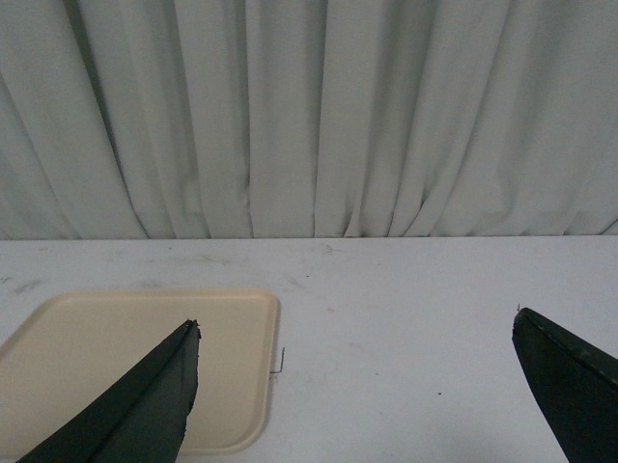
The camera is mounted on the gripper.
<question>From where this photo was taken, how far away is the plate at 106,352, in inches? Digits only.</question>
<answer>16.9</answer>
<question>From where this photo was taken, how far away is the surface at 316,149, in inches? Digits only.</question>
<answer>21.3</answer>
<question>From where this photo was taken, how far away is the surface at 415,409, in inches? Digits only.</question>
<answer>14.5</answer>
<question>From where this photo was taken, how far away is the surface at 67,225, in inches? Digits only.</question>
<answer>24.7</answer>
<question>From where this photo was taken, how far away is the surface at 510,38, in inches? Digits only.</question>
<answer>17.7</answer>
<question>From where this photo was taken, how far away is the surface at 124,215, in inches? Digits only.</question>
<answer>24.0</answer>
